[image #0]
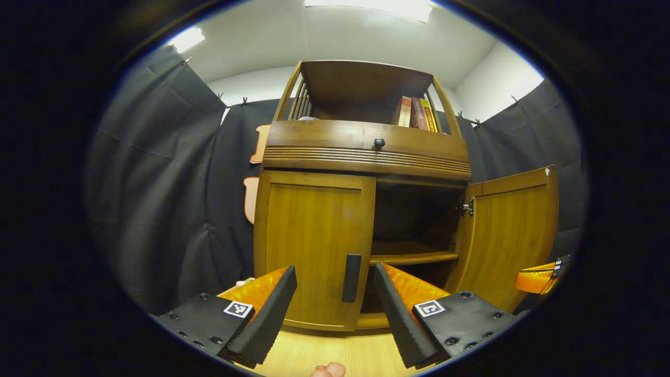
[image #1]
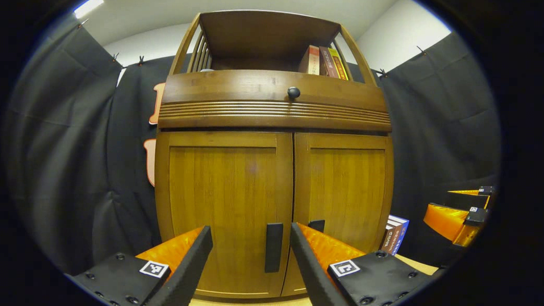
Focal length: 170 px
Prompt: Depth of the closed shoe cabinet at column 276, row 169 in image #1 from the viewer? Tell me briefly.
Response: Estimated at 31.8 centimetres.

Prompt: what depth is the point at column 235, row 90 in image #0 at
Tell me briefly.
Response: 133.7 centimetres, roughly.

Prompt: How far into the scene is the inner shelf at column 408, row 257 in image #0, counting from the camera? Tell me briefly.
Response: Depth: 37.1 centimetres.

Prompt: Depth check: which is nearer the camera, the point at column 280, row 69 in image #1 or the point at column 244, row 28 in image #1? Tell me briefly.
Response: The point at column 244, row 28 in image #1.

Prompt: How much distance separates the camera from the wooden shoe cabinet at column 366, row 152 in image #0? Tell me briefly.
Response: About 38.1 centimetres from the camera.

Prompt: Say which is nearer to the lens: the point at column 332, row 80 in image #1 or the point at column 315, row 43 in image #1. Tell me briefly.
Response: The point at column 332, row 80 in image #1, I think.

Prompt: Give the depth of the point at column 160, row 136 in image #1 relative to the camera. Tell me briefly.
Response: It's about 27.8 centimetres away.

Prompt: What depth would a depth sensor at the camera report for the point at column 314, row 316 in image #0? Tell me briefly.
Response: It's 33.2 centimetres away.

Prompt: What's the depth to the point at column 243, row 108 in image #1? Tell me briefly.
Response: About 31.5 centimetres from the camera.

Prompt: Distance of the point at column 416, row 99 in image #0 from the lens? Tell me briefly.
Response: Looks like 55.5 centimetres.

